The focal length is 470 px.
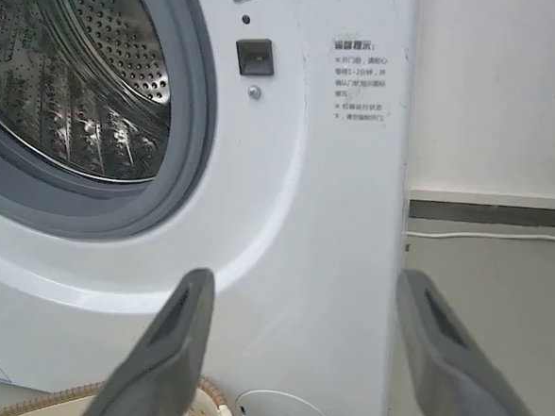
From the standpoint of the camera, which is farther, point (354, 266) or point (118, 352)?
point (118, 352)

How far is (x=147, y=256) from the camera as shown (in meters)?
0.438

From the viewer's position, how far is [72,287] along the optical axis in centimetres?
49.5

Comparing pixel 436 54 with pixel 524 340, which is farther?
pixel 436 54

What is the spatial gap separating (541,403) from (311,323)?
1.314 feet

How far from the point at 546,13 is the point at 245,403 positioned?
2.246ft

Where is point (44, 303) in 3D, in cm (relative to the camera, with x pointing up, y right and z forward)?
(-10.4, -25.4, 49.9)

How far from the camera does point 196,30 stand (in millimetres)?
306

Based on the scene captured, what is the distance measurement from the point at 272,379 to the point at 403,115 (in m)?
0.308

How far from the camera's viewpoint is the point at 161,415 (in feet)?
0.240

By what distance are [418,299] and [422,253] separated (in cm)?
79.7

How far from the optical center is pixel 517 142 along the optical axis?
2.598ft

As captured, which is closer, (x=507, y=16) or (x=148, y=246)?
(x=148, y=246)

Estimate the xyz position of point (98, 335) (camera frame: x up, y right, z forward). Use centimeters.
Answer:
(-14.1, -19.9, 50.5)

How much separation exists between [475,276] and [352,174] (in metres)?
0.577

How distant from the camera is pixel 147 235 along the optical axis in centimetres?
42.3

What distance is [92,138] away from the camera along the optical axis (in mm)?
621

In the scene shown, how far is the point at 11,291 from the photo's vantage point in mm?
504

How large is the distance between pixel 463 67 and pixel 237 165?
1.822 feet

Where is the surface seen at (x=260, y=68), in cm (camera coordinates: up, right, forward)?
(8.8, -1.1, 30.4)

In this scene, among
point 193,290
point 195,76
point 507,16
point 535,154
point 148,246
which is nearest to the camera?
point 193,290

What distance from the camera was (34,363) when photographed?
1.944ft

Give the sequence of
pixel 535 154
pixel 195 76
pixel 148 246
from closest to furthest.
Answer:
pixel 195 76
pixel 148 246
pixel 535 154
